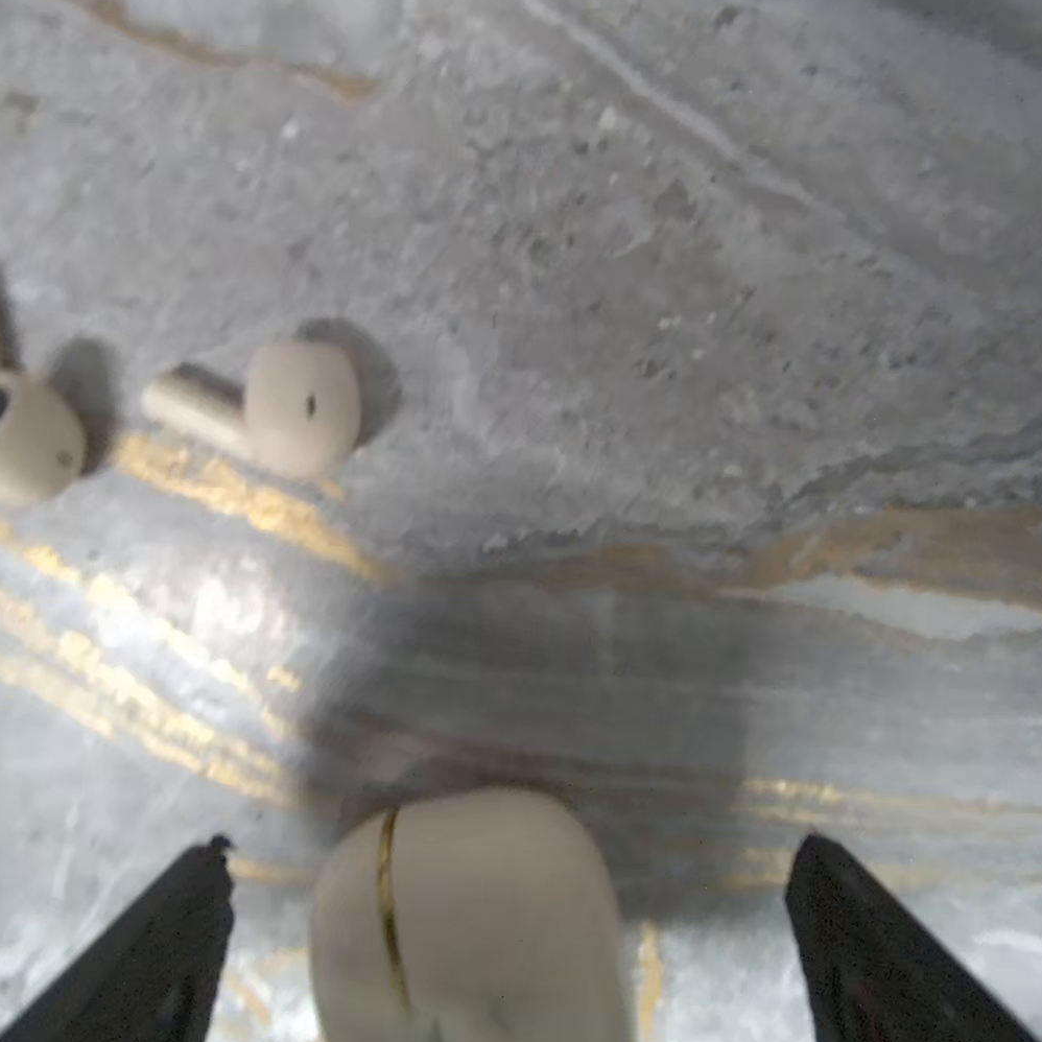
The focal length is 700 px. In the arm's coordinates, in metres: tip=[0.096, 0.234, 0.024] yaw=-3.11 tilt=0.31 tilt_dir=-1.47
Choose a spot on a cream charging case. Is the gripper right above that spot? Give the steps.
Cream charging case: at (468, 940)
Where the gripper would land: (504, 873)
Gap right in the picture ≈ -0.004 m
Gap up in the picture ≈ -0.007 m
Picture right, in the arm's axes = (cos(yaw), sin(yaw)) = (cos(-3.11), sin(-3.11)) = (-1.000, -0.032)
Picture up, in the arm's axes = (-sin(yaw), cos(yaw)) = (0.032, -1.000)
Move = gap right * picture right + gap up * picture up = -0.004 * (-1.000, -0.032) + (-0.007) * (0.032, -1.000) = (0.004, 0.007) m
Goal = tip + move = (0.096, 0.234) + (0.004, 0.007) = (0.100, 0.241) m
Distance to move = sqrt(0.004^2 + 0.007^2) = 0.008 m
Lined up (within 0.02 m)? 0.008 < 0.02, so yes
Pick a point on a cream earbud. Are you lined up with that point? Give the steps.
Cream earbud: at (16, 444)
Where the gripper would land: (504, 873)
Gap right in the picture ≈ -0.062 m
Gap up in the picture ≈ 0.056 m
Picture right, in the arm's axes = (cos(yaw), sin(yaw)) = (cos(-3.11), sin(-3.11)) = (-1.000, -0.032)
Picture up, in the arm's axes = (-sin(yaw), cos(yaw)) = (0.032, -1.000)
Move = gap right * picture right + gap up * picture up = -0.062 * (-1.000, -0.032) + 0.056 * (0.032, -1.000) = (0.064, -0.054) m
Goal = tip + move = (0.096, 0.234) + (0.064, -0.054) = (0.160, 0.180) m
Distance to move = sqrt(0.064^2 + (-0.054)^2) = 0.084 m
Lined up (within 0.02 m)? 0.084 >= 0.02, so no
